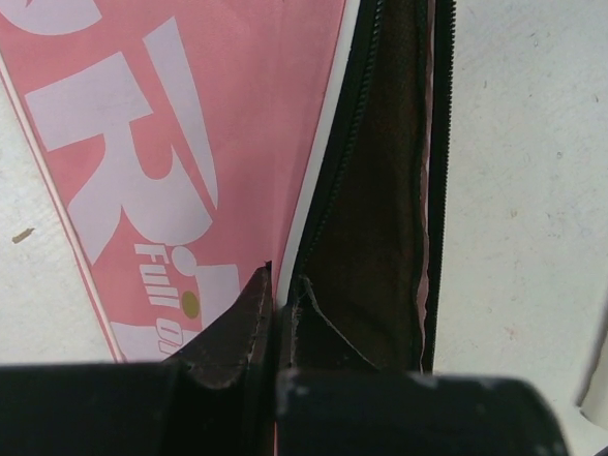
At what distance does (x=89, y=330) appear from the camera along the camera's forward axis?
243 millimetres

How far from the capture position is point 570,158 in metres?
0.268

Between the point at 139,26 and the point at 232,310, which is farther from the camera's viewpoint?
the point at 139,26

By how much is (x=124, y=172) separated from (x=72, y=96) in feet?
0.143

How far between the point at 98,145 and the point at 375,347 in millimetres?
183

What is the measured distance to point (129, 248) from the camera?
0.777ft

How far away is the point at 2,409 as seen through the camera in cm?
3.2

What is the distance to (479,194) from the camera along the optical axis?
0.863 ft

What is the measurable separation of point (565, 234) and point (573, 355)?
0.085 metres

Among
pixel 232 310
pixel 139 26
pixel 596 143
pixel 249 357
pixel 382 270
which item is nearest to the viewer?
pixel 249 357

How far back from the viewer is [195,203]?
0.231 m

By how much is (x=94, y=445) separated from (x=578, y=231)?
0.310 meters

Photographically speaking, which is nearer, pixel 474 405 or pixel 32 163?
pixel 474 405

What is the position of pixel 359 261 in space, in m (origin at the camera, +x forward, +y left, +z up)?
(0.241, -0.029, -0.018)

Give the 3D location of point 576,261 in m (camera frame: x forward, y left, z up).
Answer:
(0.283, -0.172, -0.021)

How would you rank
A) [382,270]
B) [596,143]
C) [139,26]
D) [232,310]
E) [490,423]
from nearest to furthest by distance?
[490,423], [232,310], [139,26], [382,270], [596,143]

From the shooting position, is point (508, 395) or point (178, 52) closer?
point (508, 395)

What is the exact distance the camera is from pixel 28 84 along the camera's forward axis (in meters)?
0.214

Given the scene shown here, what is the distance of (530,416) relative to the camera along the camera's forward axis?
0.105 ft

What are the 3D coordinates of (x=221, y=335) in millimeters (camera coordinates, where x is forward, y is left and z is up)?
(90, 17, -22)

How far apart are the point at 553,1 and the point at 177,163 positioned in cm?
22.3

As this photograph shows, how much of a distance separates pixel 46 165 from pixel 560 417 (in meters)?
0.357

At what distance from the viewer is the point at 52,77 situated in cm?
21.5
